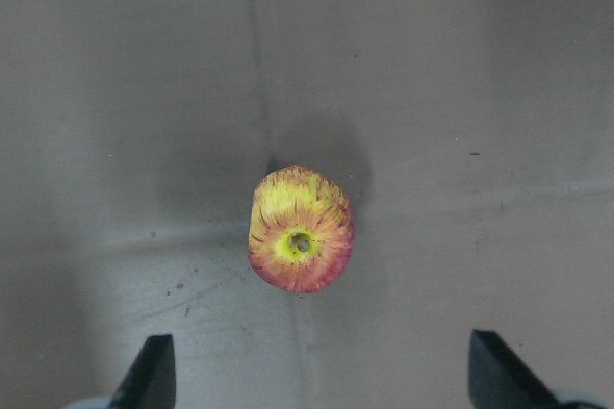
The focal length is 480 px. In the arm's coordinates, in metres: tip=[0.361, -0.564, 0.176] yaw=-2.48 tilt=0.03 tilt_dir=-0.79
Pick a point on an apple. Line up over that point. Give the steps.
Apple: pixel (303, 222)
Going straight down, the gripper lands at: (306, 259)
Error right in the picture: about -0.002 m
Error up in the picture: about 0.022 m
Picture right, in the arm's axes = (cos(yaw), sin(yaw)) = (cos(-2.48), sin(-2.48)) = (-0.789, -0.614)
Picture up, in the arm's axes = (-sin(yaw), cos(yaw)) = (0.614, -0.789)
Move = error right * picture right + error up * picture up = -0.002 * (-0.789, -0.614) + 0.022 * (0.614, -0.789) = (0.015, -0.016) m
Target = tip + move = (0.361, -0.564) + (0.015, -0.016) = (0.376, -0.580) m
Length of the move = sqrt(0.015^2 + (-0.016)^2) = 0.022 m
Lined up before moving (within 0.02 m)? 0.022 >= 0.02, so no
